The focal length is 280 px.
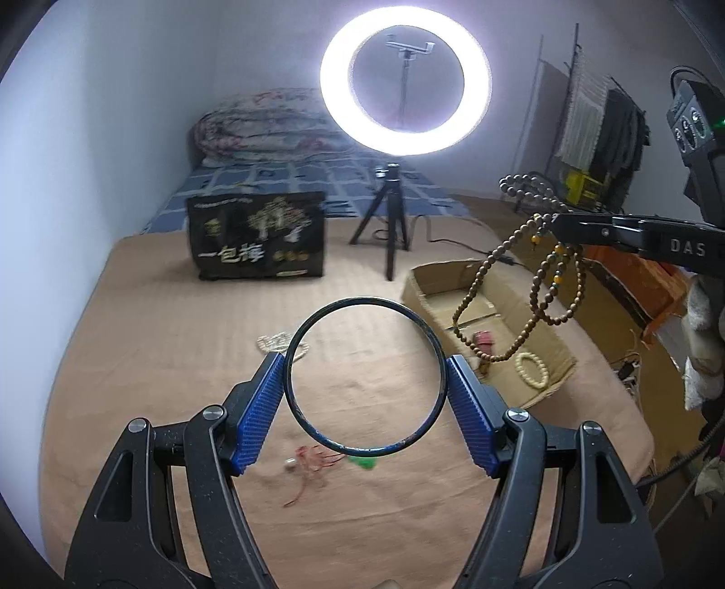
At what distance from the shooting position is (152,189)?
0.626 m

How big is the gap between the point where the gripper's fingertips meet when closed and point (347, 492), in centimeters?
19.4

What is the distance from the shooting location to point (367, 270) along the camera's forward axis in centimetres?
51.3

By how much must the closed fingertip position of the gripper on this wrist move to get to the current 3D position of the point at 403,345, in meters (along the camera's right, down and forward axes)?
(0.056, 0.048, 0.252)

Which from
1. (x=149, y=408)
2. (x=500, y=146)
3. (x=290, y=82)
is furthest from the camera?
(x=500, y=146)

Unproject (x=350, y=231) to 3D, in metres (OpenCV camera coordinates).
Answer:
(-0.029, -0.123, 0.620)

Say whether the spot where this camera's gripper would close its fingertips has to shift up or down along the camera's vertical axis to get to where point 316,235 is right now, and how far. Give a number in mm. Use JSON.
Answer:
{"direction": "up", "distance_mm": 116}

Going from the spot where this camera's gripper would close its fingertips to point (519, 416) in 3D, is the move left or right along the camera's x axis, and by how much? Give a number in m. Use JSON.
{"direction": "right", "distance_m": 0.048}

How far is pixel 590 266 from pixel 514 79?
1.418m

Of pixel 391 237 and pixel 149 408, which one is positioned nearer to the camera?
pixel 149 408

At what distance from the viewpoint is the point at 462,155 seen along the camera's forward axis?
5.762 ft

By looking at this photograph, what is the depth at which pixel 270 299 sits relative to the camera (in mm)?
424

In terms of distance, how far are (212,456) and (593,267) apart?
6.438 feet

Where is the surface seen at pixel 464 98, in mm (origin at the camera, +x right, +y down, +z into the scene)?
(160, -299, 350)

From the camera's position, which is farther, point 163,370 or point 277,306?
point 277,306

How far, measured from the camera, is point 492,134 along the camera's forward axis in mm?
1674

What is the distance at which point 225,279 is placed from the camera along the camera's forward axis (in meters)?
0.445

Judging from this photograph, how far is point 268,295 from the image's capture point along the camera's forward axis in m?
0.429

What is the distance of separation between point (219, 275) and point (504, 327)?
0.491 m

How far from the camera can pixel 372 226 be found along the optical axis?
2.131 ft

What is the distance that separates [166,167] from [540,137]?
98.64 inches

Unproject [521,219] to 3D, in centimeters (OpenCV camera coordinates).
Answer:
(117.2, -50.0, 180.2)

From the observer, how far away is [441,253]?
601 millimetres

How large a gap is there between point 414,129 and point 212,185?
2.441 ft

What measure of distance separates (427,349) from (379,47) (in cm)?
45.6

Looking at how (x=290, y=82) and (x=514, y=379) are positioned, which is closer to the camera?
(x=514, y=379)

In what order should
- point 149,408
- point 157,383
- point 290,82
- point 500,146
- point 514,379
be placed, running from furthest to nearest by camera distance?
1. point 500,146
2. point 290,82
3. point 514,379
4. point 157,383
5. point 149,408
